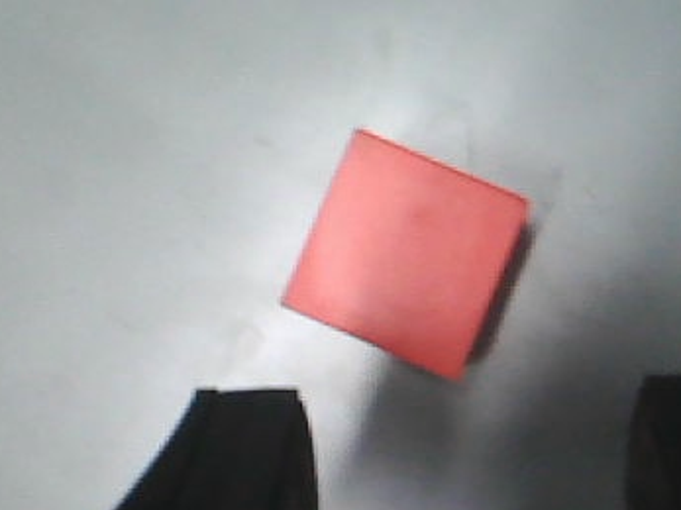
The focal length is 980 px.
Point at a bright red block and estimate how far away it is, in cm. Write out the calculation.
Location: (411, 238)
Edges: (370, 340), (445, 164)
Span in pixels = sqrt((445 - 370)^2 + (340 - 164)^2) = 191 px
Real span: about 3.4 cm
Depth = focal length * real span / span in pixels = 980 * 3.4 / 191 = 17.4 cm
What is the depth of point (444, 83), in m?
0.213
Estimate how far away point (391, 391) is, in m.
0.206
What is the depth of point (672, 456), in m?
0.098
